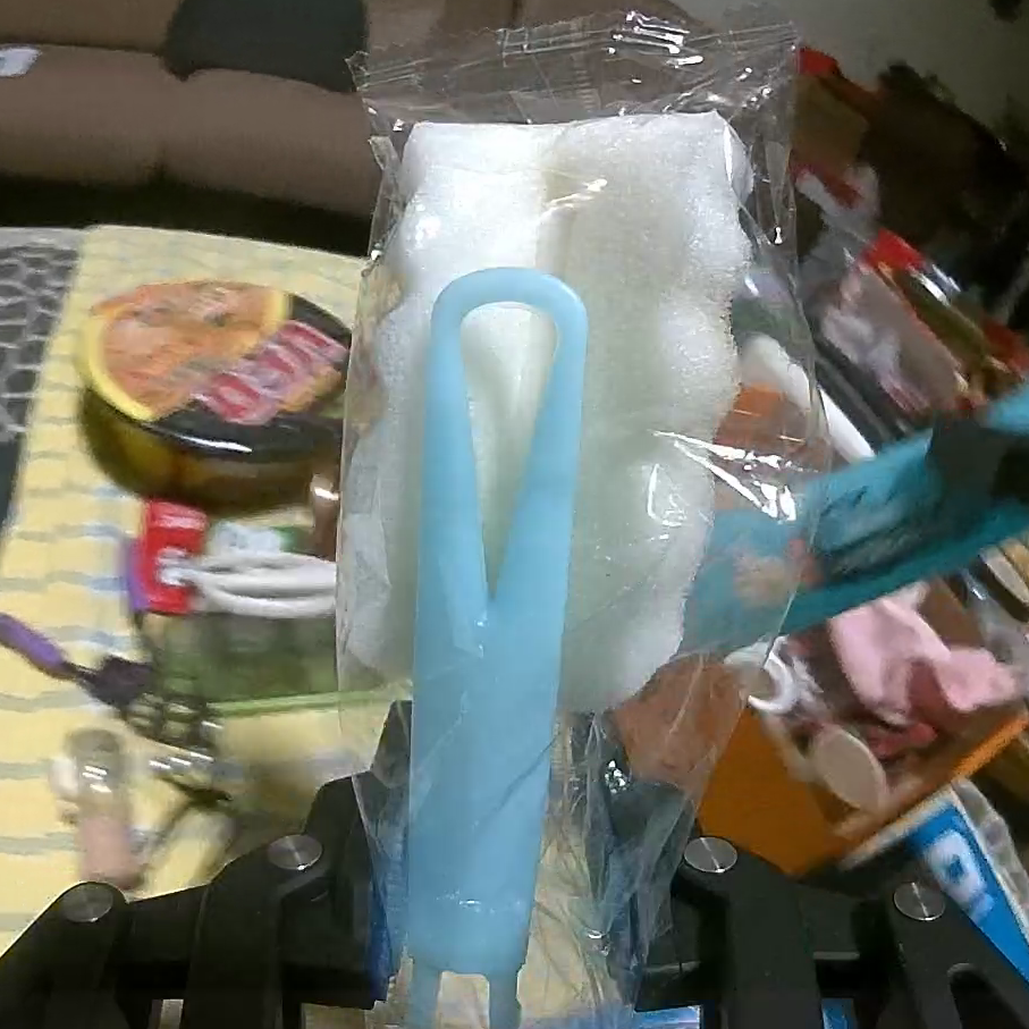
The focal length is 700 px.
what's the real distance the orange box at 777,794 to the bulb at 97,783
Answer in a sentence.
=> The vector from the orange box at 777,794 to the bulb at 97,783 has a length of 9.7 in.
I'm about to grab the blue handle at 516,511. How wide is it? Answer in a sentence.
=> The width across the blue handle at 516,511 works out to 0.6 in.
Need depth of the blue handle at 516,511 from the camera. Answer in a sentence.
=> From where the picture was taken, the blue handle at 516,511 is about 2.8 in away.
